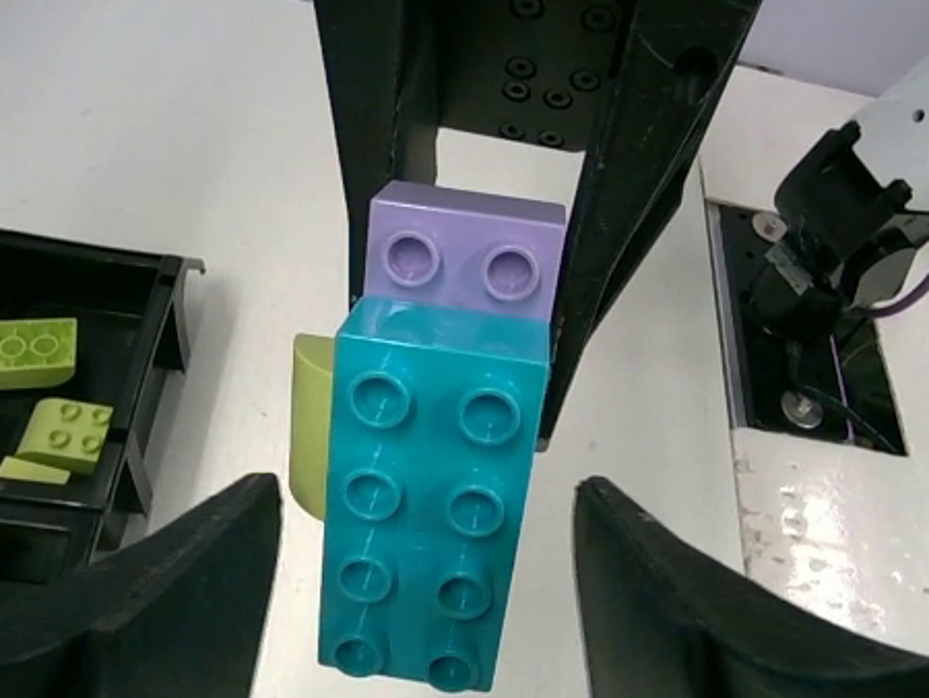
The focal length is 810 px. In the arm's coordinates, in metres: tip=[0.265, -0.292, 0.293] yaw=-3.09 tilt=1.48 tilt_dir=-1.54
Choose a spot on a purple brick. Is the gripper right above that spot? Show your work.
Purple brick: at (451, 248)
Spot straight below the gripper: (420, 492)
Offset right in the picture ~ -0.002 m
Offset up in the picture ~ 0.022 m
Picture right, in the arm's axes = (cos(yaw), sin(yaw)) = (cos(-3.09), sin(-3.09)) = (-0.999, -0.052)
Picture up, in the arm's axes = (-sin(yaw), cos(yaw)) = (0.052, -0.999)
Move = offset right * picture right + offset up * picture up = -0.002 * (-0.999, -0.052) + 0.022 * (0.052, -0.999) = (0.003, -0.022) m
Goal = tip + move = (0.265, -0.292) + (0.003, -0.022) = (0.268, -0.314) m
Length of the move = sqrt(0.003**2 + (-0.022)**2) = 0.022 m
Lined up (within 0.02 m)? 0.022 >= 0.02, so no
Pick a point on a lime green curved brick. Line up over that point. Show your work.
Lime green curved brick: at (19, 352)
Spot straight below the gripper: (420, 492)
Offset right in the picture ~ -0.184 m
Offset up in the picture ~ 0.194 m
Picture right, in the arm's axes = (cos(yaw), sin(yaw)) = (cos(-3.09), sin(-3.09)) = (-0.999, -0.052)
Picture up, in the arm's axes = (-sin(yaw), cos(yaw)) = (0.052, -0.999)
Move = offset right * picture right + offset up * picture up = -0.184 * (-0.999, -0.052) + 0.194 * (0.052, -0.999) = (0.194, -0.184) m
Goal = tip + move = (0.265, -0.292) + (0.194, -0.184) = (0.459, -0.476) m
Length of the move = sqrt(0.194**2 + (-0.184)**2) = 0.267 m
Lined up already (within 0.02 m)? 0.267 >= 0.02, so no
